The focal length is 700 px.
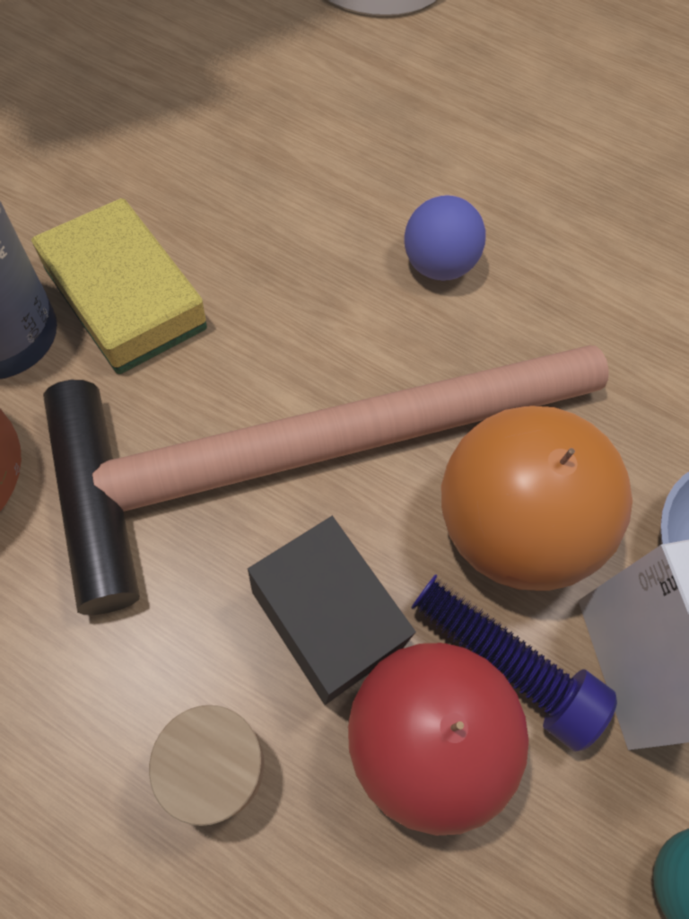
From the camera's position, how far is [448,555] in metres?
0.344

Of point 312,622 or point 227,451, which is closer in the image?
point 312,622

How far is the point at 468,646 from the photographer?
31.0 centimetres

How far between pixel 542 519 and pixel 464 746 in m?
0.091

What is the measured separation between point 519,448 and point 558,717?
11.3 centimetres

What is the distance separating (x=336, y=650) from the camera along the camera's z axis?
0.922 feet

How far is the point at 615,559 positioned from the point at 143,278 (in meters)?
0.280

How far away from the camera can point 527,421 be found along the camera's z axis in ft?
0.975

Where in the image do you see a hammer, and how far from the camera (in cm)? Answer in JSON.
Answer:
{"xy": [258, 452], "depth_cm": 33.4}

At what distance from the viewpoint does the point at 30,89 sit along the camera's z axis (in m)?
0.460

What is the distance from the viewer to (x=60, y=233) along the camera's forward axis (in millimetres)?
378

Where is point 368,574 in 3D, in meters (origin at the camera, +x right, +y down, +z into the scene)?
(0.010, 0.048, 0.295)

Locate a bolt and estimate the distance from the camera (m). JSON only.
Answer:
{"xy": [547, 685], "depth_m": 0.298}

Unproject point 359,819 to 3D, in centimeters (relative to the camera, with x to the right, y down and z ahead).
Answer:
(0.6, 14.9, 29.2)

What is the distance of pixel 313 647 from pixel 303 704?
44 mm

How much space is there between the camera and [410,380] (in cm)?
38.5

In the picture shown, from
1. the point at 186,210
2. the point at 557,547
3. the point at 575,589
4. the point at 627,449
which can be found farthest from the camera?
the point at 186,210

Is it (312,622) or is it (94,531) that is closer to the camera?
(312,622)

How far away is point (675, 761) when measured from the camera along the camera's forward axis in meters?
0.310
